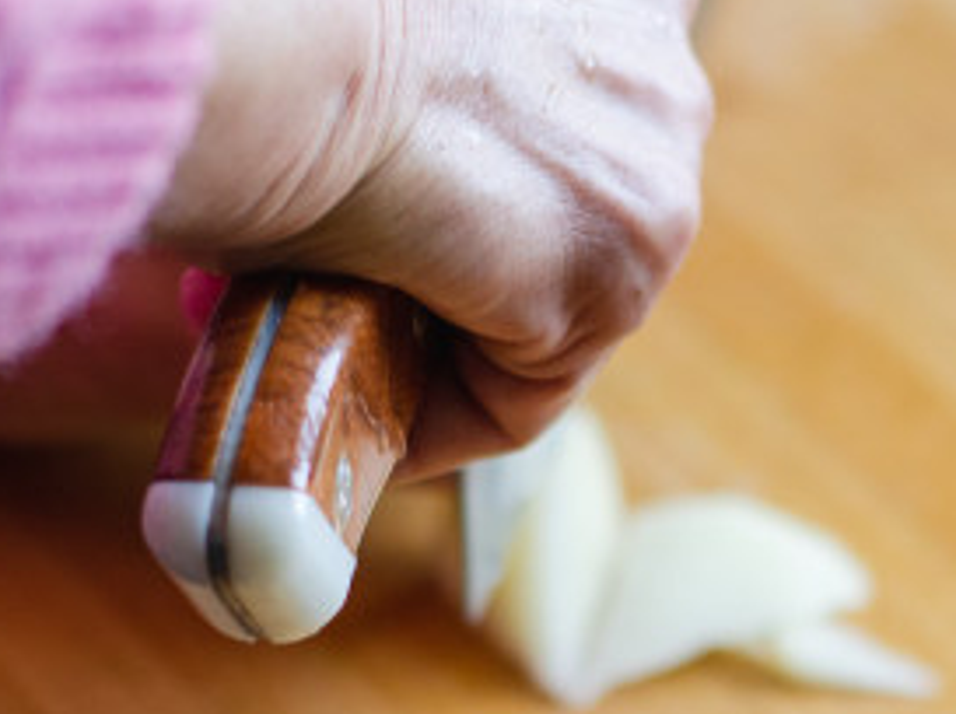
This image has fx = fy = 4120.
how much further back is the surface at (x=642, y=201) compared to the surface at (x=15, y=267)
11.0 cm
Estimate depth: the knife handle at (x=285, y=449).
54.8 cm
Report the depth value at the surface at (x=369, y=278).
59.6 cm
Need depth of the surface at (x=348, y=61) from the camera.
56.1 cm
